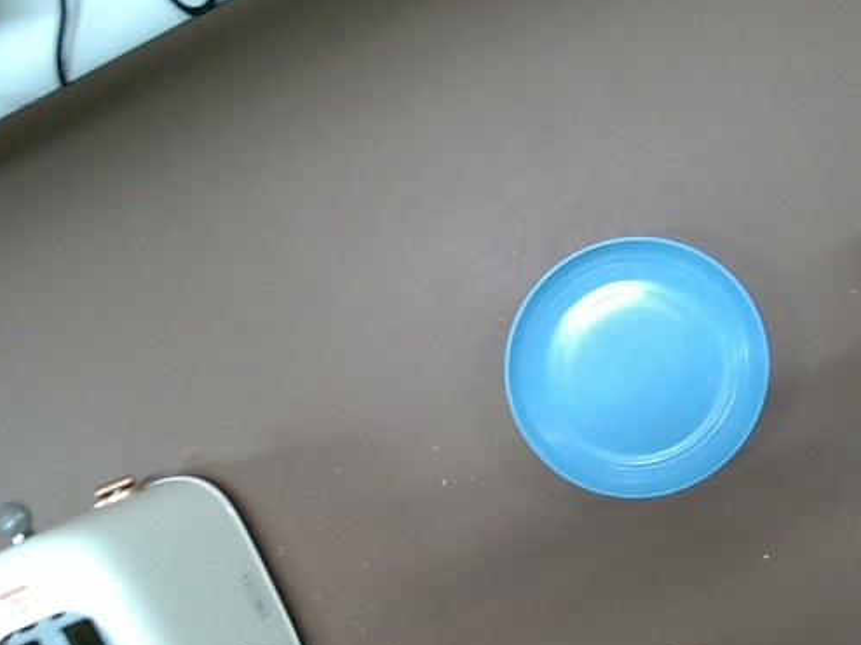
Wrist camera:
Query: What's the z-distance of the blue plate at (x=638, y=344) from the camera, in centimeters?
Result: 52.8 cm
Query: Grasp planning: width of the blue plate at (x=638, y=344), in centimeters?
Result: 20.1 cm
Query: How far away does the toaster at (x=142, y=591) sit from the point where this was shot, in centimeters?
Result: 43.7 cm
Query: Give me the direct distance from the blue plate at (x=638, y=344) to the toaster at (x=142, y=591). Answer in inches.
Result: 15.4 in
